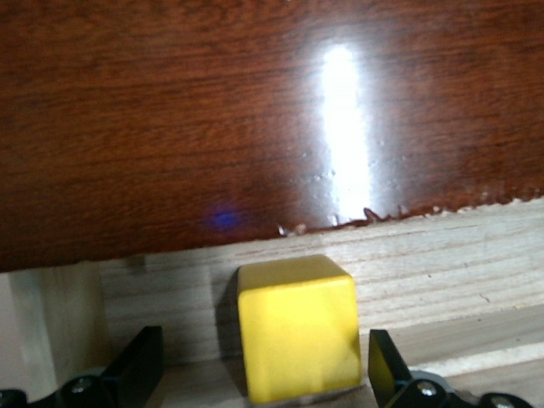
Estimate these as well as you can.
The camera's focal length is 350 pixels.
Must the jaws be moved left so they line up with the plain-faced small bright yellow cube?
no
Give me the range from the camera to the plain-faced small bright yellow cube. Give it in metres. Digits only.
0.146
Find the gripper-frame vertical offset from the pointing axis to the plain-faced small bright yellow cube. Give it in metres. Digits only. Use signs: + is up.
+0.023
